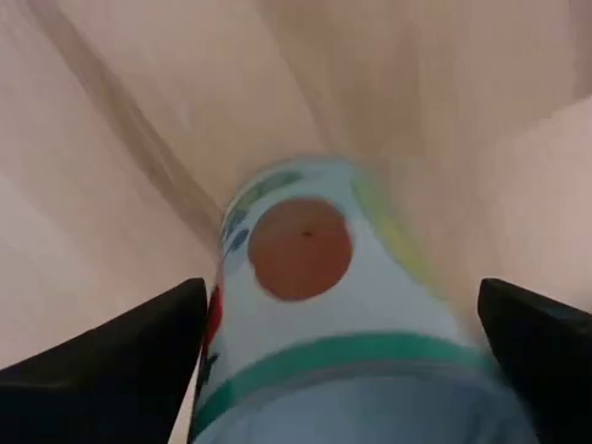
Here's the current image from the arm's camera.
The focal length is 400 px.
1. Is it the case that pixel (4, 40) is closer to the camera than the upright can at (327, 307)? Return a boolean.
False
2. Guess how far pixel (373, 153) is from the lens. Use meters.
0.135 m
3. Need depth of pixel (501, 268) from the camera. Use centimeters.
16.2 cm
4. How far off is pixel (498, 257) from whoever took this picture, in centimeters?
15.9 cm
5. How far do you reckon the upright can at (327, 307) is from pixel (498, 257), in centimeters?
11.2 cm
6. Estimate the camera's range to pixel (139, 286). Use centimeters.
15.3 cm
